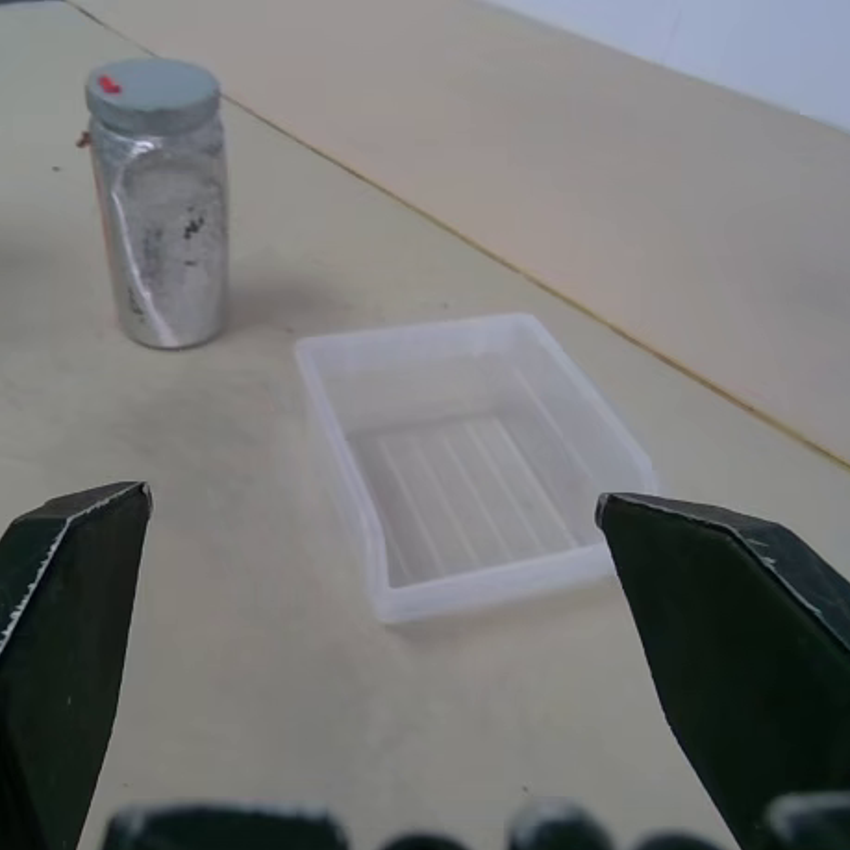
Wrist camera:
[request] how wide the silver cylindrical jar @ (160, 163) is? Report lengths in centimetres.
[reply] 5.0
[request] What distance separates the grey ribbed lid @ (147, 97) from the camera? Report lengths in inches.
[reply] 10.6
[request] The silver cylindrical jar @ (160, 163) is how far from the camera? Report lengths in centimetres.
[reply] 27.6
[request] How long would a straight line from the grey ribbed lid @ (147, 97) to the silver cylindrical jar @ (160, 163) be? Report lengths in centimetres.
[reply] 2.3
